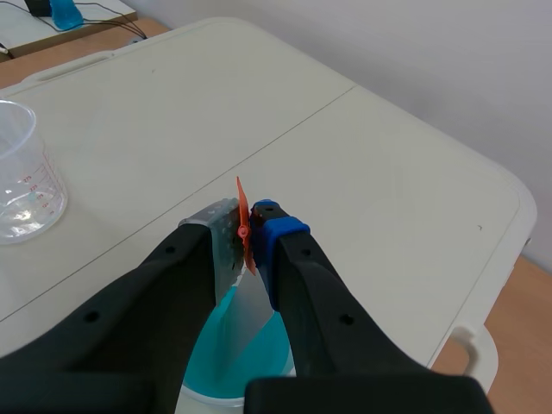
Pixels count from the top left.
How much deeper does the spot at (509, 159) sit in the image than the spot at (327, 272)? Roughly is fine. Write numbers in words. Forty-six centimetres.
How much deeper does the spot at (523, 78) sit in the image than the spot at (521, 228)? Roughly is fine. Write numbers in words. Eleven centimetres.
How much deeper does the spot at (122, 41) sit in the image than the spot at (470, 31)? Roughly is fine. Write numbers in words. Thirty-nine centimetres.
